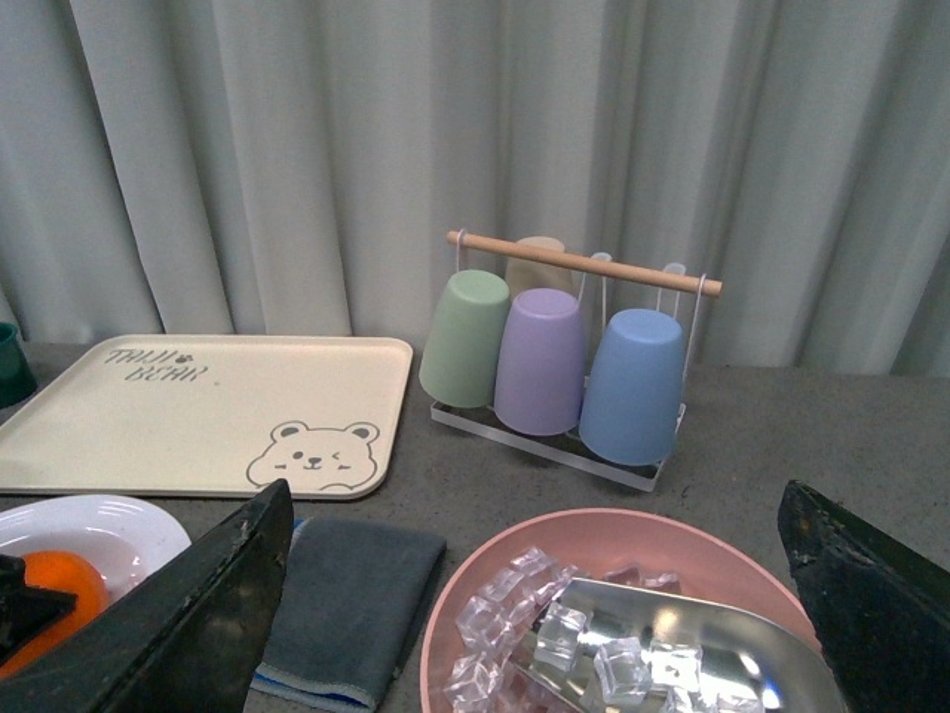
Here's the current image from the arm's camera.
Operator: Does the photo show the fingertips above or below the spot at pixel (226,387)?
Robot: below
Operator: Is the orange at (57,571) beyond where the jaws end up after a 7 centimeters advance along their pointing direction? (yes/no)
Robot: yes
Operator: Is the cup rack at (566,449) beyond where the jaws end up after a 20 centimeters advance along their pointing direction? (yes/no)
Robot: yes
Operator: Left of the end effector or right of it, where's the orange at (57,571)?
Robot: left
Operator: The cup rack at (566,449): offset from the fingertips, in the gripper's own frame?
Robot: 7.4 centimeters to the right / 26.9 centimeters down / 35.3 centimeters forward
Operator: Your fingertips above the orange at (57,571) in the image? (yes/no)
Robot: yes
